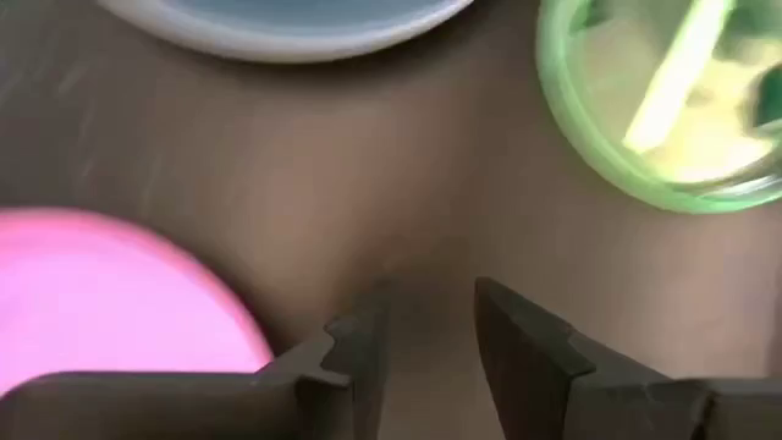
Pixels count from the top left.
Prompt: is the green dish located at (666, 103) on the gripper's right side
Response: yep

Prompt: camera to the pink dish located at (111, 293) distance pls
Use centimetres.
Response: 16.8 cm

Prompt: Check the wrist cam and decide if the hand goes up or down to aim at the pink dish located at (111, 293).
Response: down

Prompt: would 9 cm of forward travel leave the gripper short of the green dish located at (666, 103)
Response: yep

